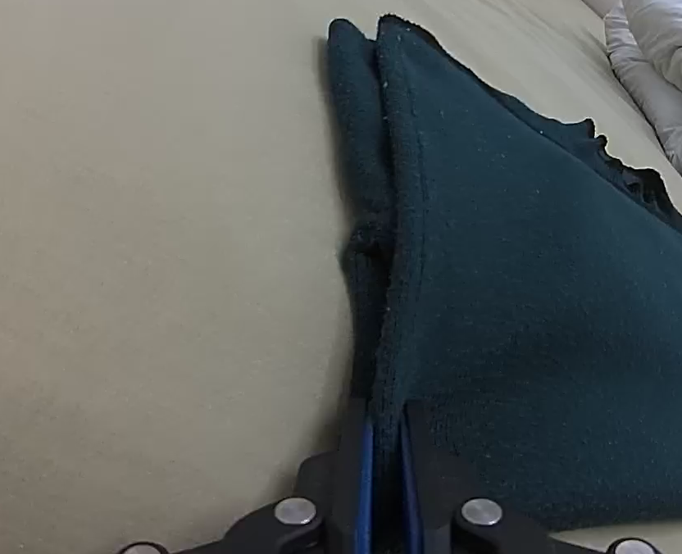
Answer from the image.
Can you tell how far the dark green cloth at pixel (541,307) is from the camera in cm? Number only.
17.2

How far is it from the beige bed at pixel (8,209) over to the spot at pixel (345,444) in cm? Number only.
10.0

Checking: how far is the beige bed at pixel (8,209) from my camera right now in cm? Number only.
10.6

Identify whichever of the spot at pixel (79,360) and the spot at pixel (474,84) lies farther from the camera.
spot at pixel (474,84)

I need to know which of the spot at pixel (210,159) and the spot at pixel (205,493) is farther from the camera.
spot at pixel (210,159)

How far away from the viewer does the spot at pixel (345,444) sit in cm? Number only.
10.1

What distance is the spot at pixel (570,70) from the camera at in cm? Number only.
56.5

